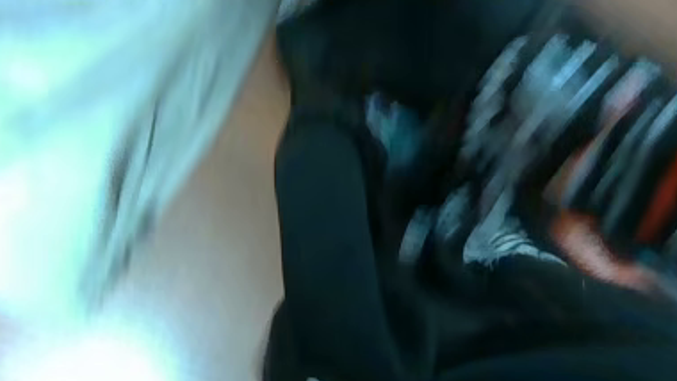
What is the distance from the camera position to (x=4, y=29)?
25.5 cm

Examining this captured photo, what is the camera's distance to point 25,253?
266 mm

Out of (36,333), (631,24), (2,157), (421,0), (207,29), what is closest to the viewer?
(2,157)

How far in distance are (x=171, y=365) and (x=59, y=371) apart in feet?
0.186

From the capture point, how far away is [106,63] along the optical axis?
0.862ft

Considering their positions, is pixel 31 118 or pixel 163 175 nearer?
pixel 31 118

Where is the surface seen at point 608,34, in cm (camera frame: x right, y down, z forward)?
(18.8, -10.9, 38.9)

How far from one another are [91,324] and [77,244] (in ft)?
0.248

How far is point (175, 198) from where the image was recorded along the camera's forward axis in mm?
333

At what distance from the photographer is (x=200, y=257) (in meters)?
0.336

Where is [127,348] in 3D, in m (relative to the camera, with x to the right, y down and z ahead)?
(-0.115, 0.087, 0.327)

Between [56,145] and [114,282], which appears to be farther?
[114,282]

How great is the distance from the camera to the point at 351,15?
1.154 feet

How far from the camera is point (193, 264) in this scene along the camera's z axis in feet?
1.098

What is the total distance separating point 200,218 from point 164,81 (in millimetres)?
89

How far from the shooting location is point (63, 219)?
0.867 ft

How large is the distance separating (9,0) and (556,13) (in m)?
0.311

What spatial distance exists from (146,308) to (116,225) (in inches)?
2.56

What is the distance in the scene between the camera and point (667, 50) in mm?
400

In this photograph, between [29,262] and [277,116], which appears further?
[277,116]

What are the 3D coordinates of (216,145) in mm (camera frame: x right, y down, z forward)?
(-68, -25, 338)

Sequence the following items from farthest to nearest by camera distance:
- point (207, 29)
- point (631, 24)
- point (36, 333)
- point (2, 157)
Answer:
point (631, 24)
point (36, 333)
point (207, 29)
point (2, 157)

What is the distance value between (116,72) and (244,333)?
0.526 ft
